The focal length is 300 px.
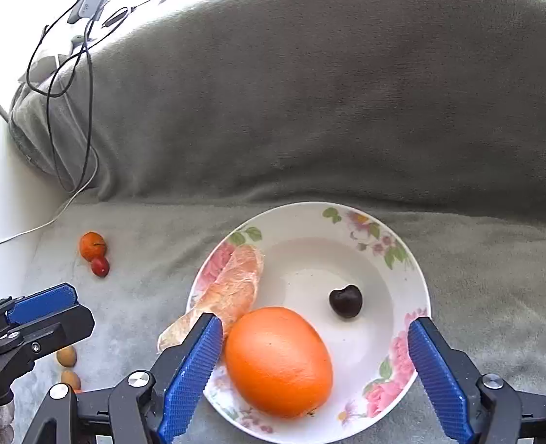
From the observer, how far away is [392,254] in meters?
0.20

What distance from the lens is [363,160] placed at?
234 mm

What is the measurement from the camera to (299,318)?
6.99 inches

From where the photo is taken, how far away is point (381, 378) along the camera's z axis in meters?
0.16

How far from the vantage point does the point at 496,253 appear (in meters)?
0.19

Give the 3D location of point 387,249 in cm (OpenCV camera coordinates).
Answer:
(8.0, 1.9, 20.1)

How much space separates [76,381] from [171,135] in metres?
0.29

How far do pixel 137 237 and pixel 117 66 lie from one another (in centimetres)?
19.1

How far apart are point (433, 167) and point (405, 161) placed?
2.4cm

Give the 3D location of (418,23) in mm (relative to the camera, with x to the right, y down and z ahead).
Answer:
(78, -117, 130)

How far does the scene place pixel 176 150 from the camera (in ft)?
0.99

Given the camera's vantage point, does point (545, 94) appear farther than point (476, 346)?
No

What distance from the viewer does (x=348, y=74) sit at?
17.7 centimetres

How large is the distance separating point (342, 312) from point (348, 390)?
0.187ft

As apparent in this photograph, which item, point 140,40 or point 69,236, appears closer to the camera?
point 140,40

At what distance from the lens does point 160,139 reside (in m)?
0.29

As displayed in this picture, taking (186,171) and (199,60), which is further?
(186,171)
